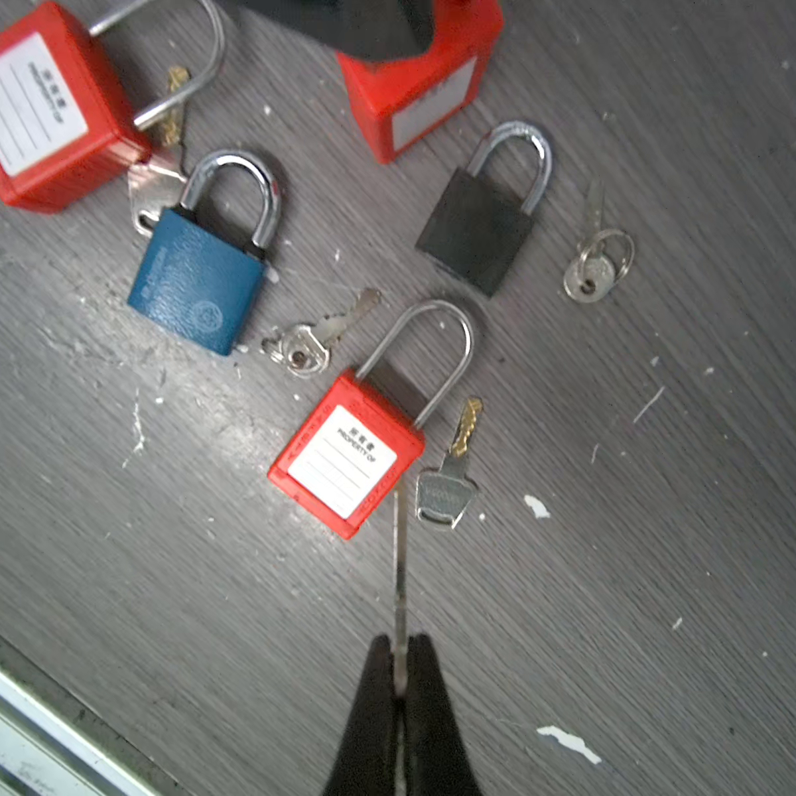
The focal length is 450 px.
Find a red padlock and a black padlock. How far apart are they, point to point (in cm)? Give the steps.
Red padlock: pixel (355, 446), depth ~ 15.6 cm
Black padlock: pixel (479, 225), depth ~ 15.0 cm
Gap in the image plane ~ 8.2 cm
Depth gap = 15.6 - 15.0 = 0.6 cm
Distance = sqrt(gap in the image plane**2 + depth gap**2) = sqrt(8.2**2 + 0.6**2) = 8.2 cm
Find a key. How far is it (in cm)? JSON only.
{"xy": [444, 487], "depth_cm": 17.9}
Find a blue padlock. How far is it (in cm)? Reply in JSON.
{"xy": [196, 288], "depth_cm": 15.1}
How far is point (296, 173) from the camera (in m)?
0.157
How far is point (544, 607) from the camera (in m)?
0.192
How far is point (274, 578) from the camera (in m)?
0.190
